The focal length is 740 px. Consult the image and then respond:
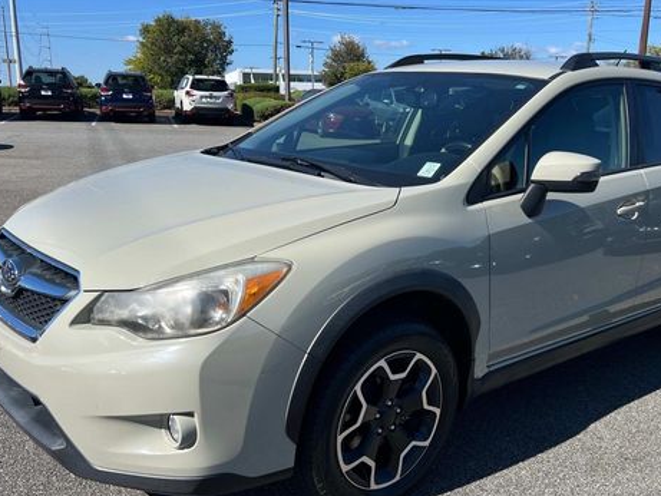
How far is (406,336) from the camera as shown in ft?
9.04

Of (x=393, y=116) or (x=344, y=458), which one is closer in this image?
(x=344, y=458)

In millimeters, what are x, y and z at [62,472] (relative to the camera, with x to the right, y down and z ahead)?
(-1105, 927, 3074)

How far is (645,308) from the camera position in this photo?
3.97 metres

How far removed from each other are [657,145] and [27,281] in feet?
10.6

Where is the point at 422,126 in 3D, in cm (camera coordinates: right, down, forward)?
(44, -58, 352)

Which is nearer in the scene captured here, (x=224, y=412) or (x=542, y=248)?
(x=224, y=412)

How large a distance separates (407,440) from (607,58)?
2.38 m

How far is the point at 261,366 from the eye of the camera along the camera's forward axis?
2.38 meters

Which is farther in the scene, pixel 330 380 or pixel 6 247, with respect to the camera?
pixel 6 247

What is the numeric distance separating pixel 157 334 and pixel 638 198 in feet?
8.37

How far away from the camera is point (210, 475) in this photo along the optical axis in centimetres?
240

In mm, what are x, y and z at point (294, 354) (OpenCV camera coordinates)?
(-118, 354, 2434)

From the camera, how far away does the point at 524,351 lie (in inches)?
130

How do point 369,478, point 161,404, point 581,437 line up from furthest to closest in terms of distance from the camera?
point 581,437 > point 369,478 > point 161,404

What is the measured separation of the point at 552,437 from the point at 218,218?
198cm

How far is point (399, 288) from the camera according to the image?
2.68 m

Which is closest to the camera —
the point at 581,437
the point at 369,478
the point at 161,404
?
the point at 161,404

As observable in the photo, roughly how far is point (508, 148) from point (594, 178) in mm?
384

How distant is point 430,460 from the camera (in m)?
3.00

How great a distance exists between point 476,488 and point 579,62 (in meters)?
2.16

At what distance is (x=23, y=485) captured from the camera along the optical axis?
9.76 ft

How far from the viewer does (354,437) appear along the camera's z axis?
2.76m
